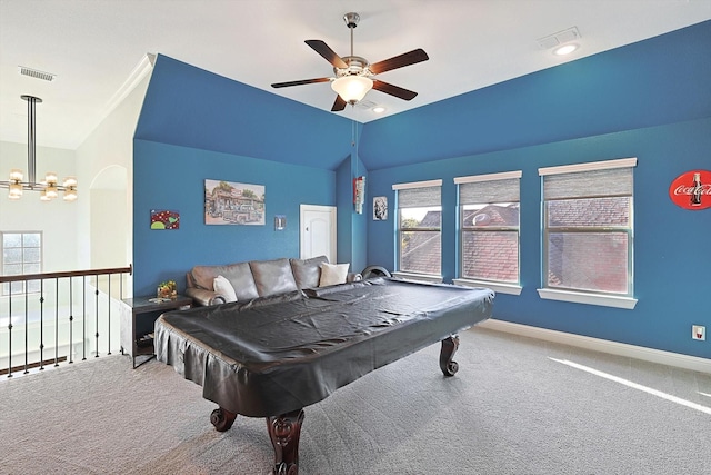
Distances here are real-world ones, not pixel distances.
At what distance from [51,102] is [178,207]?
2306mm

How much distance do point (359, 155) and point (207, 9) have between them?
3.74 m

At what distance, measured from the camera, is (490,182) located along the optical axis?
4852mm

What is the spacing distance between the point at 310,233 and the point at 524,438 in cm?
436

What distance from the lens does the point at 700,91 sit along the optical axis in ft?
10.2

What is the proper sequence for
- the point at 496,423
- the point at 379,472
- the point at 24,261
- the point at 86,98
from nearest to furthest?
1. the point at 379,472
2. the point at 496,423
3. the point at 86,98
4. the point at 24,261

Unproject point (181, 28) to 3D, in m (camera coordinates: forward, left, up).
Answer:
(2.82, 1.48, 1.77)

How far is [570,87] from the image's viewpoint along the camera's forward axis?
142 inches

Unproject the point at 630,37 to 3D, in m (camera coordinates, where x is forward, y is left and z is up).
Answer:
(2.96, -2.45, 1.78)

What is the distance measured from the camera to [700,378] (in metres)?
3.13

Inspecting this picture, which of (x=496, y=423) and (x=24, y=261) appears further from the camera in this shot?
(x=24, y=261)

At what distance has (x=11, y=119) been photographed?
5027 mm

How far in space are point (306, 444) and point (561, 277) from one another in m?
3.73

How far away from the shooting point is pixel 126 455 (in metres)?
2.10

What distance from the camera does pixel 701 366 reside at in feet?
10.8

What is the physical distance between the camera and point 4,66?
11.2ft

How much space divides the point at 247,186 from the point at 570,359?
470cm

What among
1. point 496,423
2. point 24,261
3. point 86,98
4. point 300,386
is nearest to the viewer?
point 300,386

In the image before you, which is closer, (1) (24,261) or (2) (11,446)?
(2) (11,446)

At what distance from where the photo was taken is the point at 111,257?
6.03 metres

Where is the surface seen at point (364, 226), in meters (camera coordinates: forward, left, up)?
(6.40, -0.18, 0.21)

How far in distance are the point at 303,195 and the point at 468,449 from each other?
177 inches
